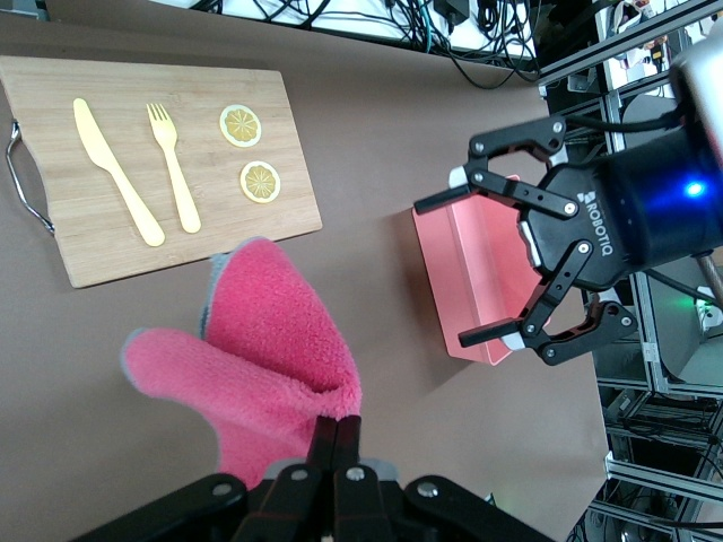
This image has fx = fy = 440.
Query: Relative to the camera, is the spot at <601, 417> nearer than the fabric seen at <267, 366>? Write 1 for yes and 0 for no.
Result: 0
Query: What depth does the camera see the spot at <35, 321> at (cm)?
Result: 44.2
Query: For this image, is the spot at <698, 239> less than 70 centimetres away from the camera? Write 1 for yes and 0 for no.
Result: 1
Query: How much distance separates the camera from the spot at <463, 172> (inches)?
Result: 11.1
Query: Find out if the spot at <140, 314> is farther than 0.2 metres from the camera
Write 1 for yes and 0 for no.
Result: 1
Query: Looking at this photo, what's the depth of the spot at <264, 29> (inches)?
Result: 25.7
